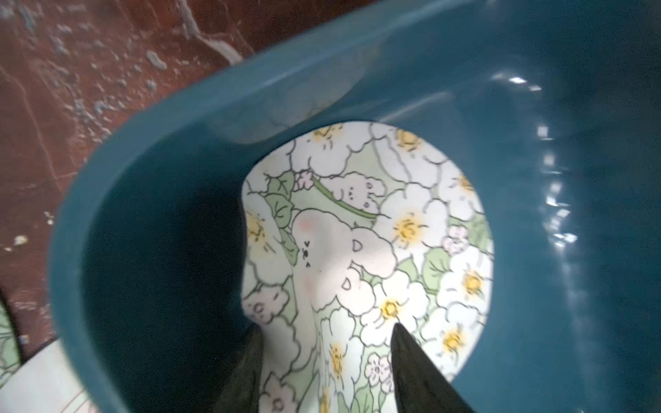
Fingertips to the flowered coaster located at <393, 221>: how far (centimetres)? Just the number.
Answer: 7.0
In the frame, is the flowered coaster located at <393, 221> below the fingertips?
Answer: no
